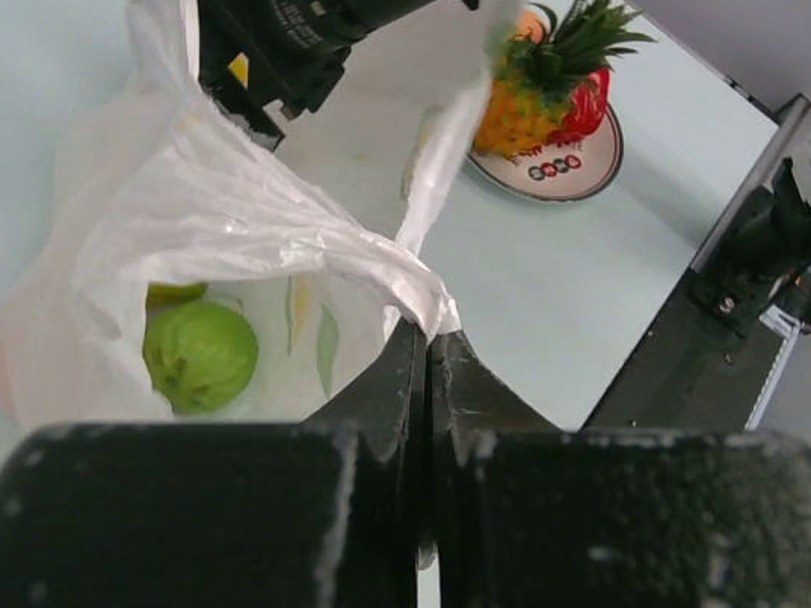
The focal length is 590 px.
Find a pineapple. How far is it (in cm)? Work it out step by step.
Pixel: (548, 61)
Edges: (485, 152), (610, 3)
Size in the image = √((610 - 485)² + (152 - 3)²) = 194 px
Actual size ≈ 17.0 cm
Distance from the camera = focal length × actual size / size in the image = 590 × 17.0 / 194 = 51.7 cm
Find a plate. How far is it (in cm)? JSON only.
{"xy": [573, 172], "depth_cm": 61.0}
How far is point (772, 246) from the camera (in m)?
0.570
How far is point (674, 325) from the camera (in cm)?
56.4
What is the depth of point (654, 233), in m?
0.614
